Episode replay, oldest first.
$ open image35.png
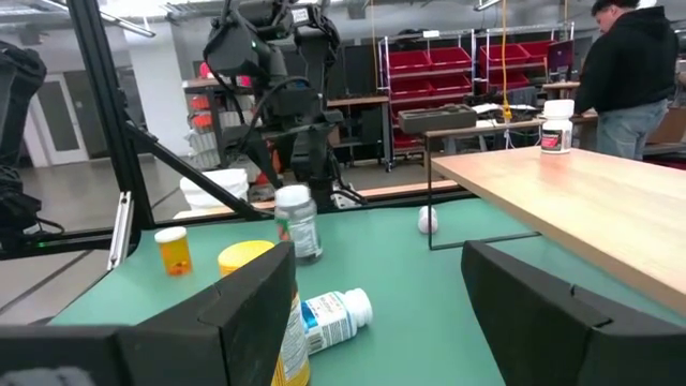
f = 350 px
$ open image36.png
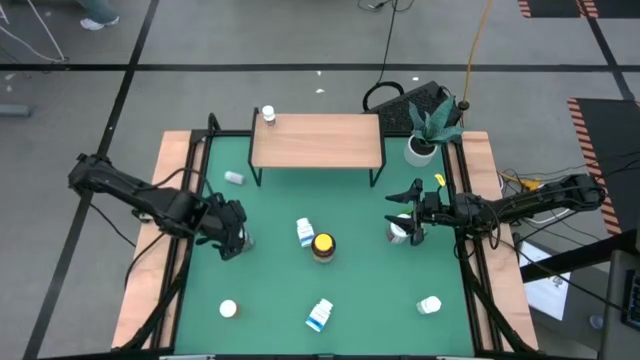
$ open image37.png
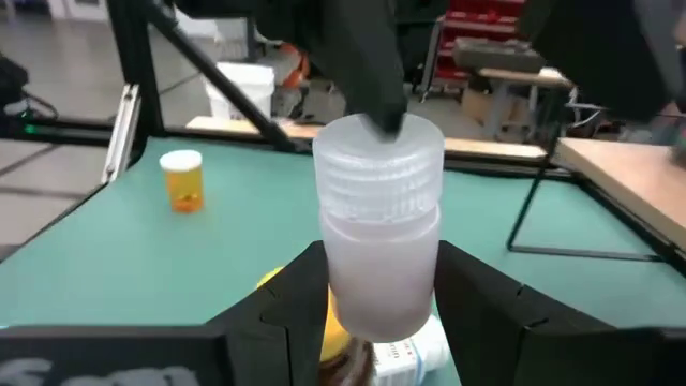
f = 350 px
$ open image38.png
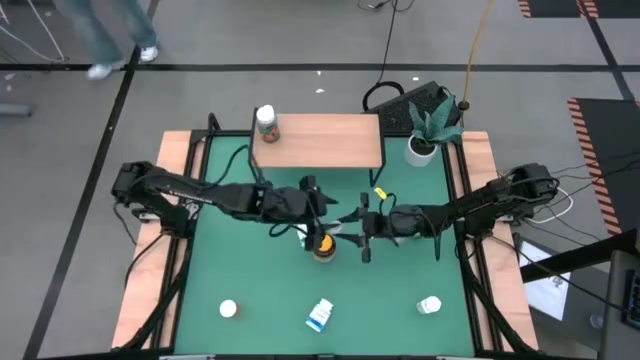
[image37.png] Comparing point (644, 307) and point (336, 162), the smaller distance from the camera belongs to point (336, 162).
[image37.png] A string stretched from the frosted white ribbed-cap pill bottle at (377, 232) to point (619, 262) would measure 0.5 metres.
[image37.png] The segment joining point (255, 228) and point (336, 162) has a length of 0.4 metres.
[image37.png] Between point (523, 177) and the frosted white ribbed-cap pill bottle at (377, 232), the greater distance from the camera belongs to point (523, 177).
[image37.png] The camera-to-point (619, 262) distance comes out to 0.4 metres.
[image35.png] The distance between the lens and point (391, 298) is 0.4 metres.
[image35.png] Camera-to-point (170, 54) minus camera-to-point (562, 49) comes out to 0.7 metres.
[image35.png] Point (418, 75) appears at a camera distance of 4.1 metres.
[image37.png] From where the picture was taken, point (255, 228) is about 0.4 metres away.
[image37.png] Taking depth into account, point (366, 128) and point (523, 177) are 0.6 metres apart.
